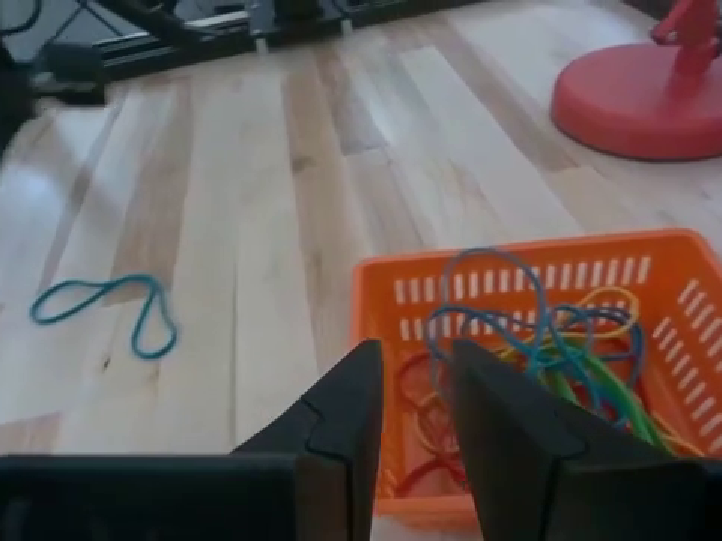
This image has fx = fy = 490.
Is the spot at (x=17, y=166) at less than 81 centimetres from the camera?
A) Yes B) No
A
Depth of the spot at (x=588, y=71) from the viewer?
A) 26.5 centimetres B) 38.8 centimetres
B
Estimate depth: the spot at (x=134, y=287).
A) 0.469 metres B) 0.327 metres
B
